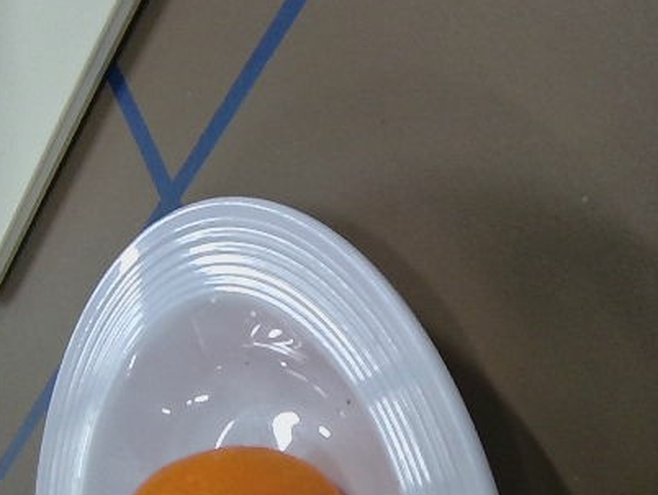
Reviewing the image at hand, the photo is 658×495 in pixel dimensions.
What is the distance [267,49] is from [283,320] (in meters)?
0.11

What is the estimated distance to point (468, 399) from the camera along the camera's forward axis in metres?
0.20

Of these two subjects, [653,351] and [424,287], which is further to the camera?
[424,287]

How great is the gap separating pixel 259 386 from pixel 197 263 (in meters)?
0.04

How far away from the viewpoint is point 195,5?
313mm

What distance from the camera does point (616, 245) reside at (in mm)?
172

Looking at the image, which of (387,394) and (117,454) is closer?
(387,394)

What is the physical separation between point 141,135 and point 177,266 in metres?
0.11

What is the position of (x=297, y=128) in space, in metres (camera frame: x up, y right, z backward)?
(0.041, -0.011, -0.259)

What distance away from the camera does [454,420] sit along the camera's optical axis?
162mm

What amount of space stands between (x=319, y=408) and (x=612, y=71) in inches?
4.78

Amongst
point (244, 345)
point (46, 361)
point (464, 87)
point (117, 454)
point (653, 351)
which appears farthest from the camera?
point (46, 361)

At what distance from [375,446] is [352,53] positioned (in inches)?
4.83

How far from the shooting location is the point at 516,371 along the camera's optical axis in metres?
0.19

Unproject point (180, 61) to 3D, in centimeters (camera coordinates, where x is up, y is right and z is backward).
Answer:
(7.8, -6.2, -31.8)

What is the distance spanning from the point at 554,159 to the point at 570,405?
6.0cm

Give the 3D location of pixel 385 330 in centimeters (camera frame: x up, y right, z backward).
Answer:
(-1.9, 1.3, -17.8)

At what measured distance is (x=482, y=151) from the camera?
20.2cm

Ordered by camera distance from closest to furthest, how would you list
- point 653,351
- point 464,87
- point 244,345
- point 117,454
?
point 653,351
point 464,87
point 244,345
point 117,454

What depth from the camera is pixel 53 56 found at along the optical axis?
16.09 inches

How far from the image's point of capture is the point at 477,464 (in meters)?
0.16

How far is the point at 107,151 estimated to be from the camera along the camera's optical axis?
0.36m
